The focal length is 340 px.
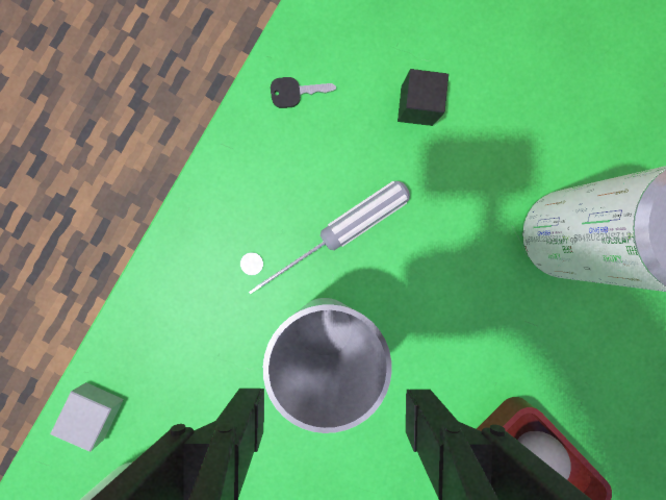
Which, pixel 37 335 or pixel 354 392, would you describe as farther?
pixel 37 335

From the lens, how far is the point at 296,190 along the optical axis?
0.283m

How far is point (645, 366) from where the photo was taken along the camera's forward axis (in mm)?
298

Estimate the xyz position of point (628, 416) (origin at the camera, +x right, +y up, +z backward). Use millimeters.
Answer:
(256, -144, -298)

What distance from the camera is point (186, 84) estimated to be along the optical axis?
0.880 metres

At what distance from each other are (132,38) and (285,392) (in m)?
1.033

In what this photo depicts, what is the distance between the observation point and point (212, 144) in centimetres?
28.0

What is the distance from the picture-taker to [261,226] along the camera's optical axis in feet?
0.926

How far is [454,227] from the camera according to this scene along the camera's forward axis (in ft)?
0.950

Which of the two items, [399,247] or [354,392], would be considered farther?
[399,247]

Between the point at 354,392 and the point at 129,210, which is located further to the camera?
the point at 129,210

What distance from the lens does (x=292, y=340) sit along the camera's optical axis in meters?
0.258

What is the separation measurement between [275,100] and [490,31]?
19.0 centimetres

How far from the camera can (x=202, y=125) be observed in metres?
0.882

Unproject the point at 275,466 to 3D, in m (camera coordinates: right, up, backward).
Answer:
(-0.048, -0.179, -0.285)

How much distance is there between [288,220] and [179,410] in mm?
180

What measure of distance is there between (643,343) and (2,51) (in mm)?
1360
